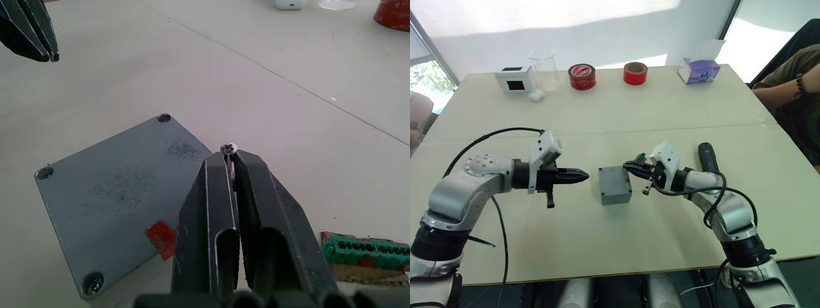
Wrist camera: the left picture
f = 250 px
Input: The small metal screw located at [228, 149]: more than 4.5 cm from the lens or not? Answer yes or no.
Output: Yes
Input: What distance is pixel [380, 276] from the camera at?
Output: 13.8 cm
Input: the depth at pixel [117, 230]?
Output: 10.5 cm
Input: Looking at this photo, what's the depth of pixel [113, 170]?
Output: 12.8 cm
Input: Quick one: depth of pixel [142, 238]?
Output: 10.2 cm
Input: Where along the depth axis is pixel [117, 271], counting from the camera?
Output: 9.3 cm
